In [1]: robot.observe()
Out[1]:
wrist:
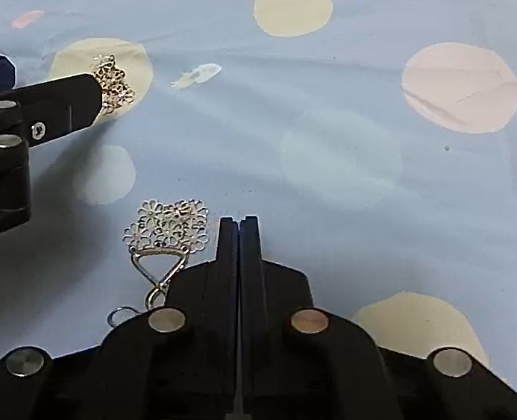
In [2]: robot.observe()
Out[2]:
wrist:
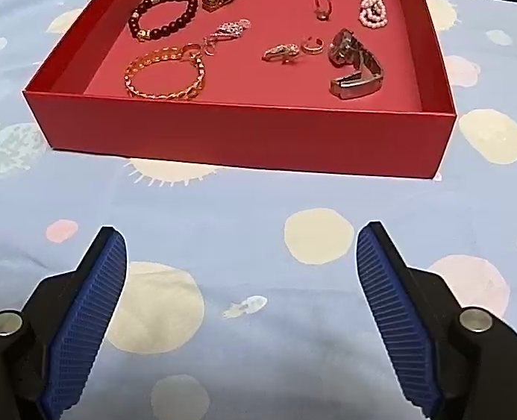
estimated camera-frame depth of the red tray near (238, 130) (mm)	235
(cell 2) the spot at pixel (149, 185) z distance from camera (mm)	258
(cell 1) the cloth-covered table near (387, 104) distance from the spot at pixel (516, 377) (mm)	105
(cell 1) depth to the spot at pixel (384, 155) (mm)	151
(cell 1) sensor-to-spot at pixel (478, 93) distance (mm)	157
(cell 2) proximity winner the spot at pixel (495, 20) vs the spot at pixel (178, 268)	spot at pixel (178, 268)
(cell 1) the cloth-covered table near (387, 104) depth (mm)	159
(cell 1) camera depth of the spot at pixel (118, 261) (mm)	146
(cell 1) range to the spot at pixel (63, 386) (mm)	69
